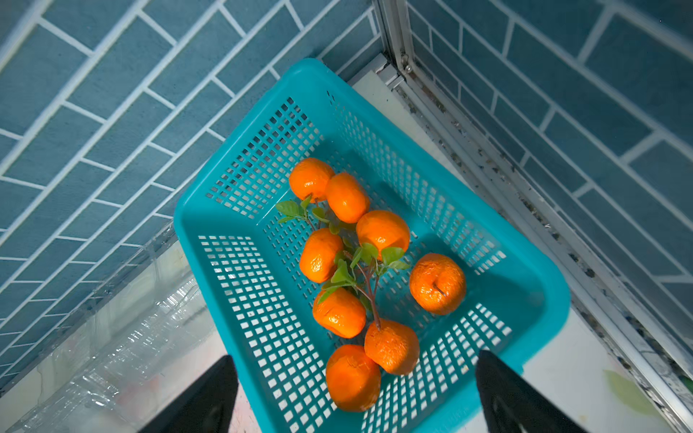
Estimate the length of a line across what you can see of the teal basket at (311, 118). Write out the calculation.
Physical size ≈ 26.7 cm
Edge pixels: (249, 402), (447, 170)
Size in the image = √((447 - 249)² + (402 - 170)²) = 305 px
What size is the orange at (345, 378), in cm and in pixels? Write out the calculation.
Physical size ≈ 5.8 cm
Edge pixels: (326, 378), (380, 378)
Size in the image = 380 - 326 = 54 px
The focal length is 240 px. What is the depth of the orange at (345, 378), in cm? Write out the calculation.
Distance from the camera = focal length · physical size / size in the image = 240 · 5.8 / 54 = 25.8 cm
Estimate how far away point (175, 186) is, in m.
0.43
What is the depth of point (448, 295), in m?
0.25
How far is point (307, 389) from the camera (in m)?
0.26
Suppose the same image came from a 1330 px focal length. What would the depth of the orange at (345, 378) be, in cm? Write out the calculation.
Distance from the camera = focal length · physical size / size in the image = 1330 · 5.8 / 54 = 142.9 cm
